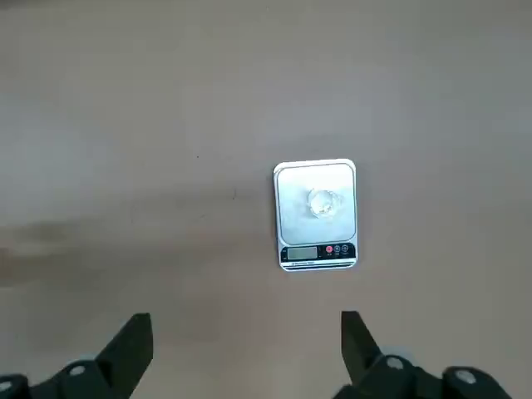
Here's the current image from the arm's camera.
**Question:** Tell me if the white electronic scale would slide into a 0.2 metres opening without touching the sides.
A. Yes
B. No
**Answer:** A

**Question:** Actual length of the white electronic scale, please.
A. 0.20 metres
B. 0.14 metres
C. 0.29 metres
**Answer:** A

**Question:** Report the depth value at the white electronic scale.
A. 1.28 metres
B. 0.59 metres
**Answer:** B

